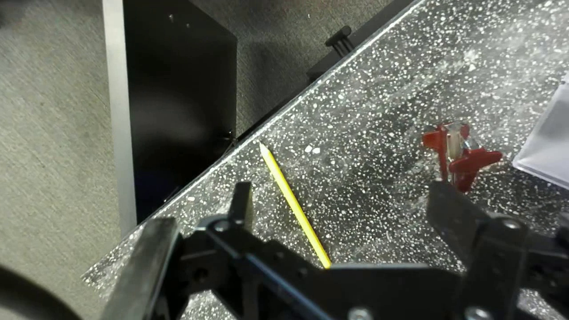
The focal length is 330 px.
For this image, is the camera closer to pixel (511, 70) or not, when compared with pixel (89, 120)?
Yes

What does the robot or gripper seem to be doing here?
It seems to be reaching over the work surface, perhaps to pick something up.

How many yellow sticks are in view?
Just one

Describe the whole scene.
A black gripper hangs over a speckled dark grey counter with a yellow pencil-like stick, a red object with a clear part, and a whitish item at the right edge. An open drawer with a dark inside sticks out beside the counter. Grey-brown carpet covers the floor below.

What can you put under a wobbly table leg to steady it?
A folded piece of cardboard

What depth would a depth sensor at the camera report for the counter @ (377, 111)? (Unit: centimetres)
27.8 cm

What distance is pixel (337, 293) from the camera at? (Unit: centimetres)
7.8 cm

